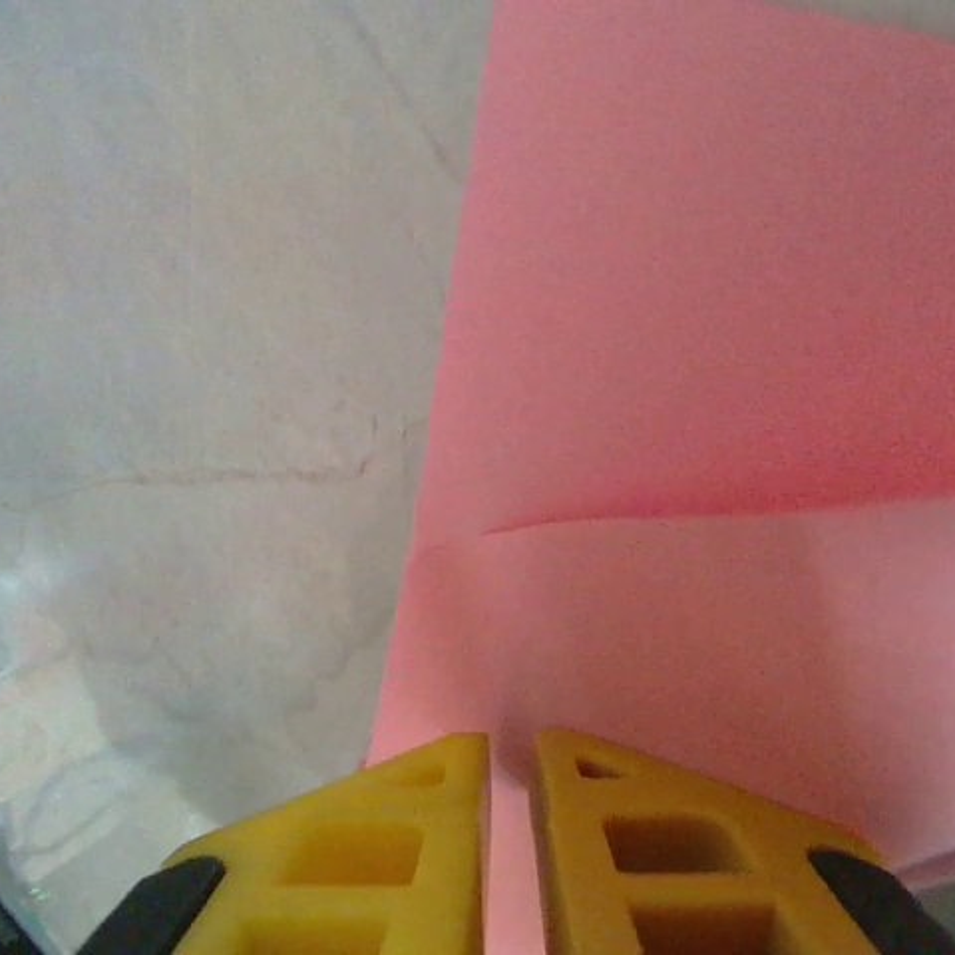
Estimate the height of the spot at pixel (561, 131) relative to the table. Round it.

0 centimeters

